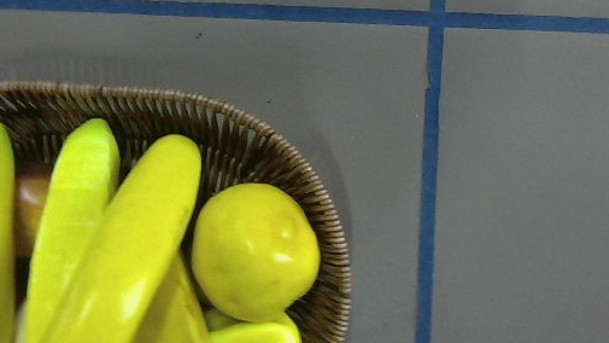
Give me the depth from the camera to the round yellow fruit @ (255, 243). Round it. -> Approximately 0.30 metres.
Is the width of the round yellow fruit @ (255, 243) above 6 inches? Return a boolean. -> False
